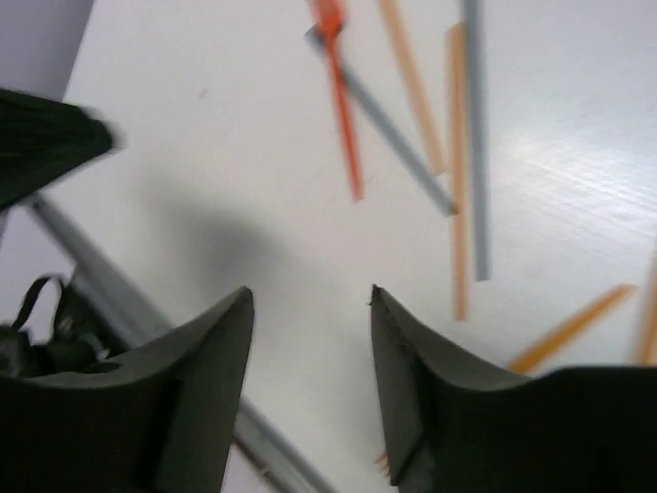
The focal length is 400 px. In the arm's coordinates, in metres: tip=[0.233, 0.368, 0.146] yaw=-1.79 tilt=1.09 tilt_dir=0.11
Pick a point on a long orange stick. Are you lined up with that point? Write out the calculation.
Long orange stick: at (582, 318)
Going straight down, the gripper lands at: (424, 297)
Offset right in the image ≈ 0.087 m
Offset up in the image ≈ -0.010 m
Image right, in the arm's axes = (cos(yaw), sin(yaw)) = (cos(-1.79), sin(-1.79)) = (-0.217, -0.976)
Image up, in the arm's axes = (-sin(yaw), cos(yaw)) = (0.976, -0.217)
Move = offset right × image right + offset up × image up = 0.087 × (-0.217, -0.976) + (-0.010) × (0.976, -0.217) = (-0.029, -0.083) m
New position = tip + move = (0.233, 0.368) + (-0.029, -0.083) = (0.204, 0.285) m
Distance to move = √((-0.029)² + (-0.083)²) = 0.088 m
Lined up (within 0.02 m)? 0.088 ≥ 0.02, so no
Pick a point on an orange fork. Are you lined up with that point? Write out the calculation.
Orange fork: at (324, 17)
Going straight down, the gripper lands at: (424, 297)
Offset right in the image ≈ -0.070 m
Offset up in the image ≈ 0.214 m
Image right, in the arm's axes = (cos(yaw), sin(yaw)) = (cos(-1.79), sin(-1.79)) = (-0.217, -0.976)
Image up, in the arm's axes = (-sin(yaw), cos(yaw)) = (0.976, -0.217)
Move = offset right × image right + offset up × image up = -0.070 × (-0.217, -0.976) + 0.214 × (0.976, -0.217) = (0.224, 0.022) m
New position = tip + move = (0.233, 0.368) + (0.224, 0.022) = (0.457, 0.390) m
Distance to move = √(0.224² + 0.022²) = 0.225 m
Lined up (within 0.02 m)? 0.225 ≥ 0.02, so no
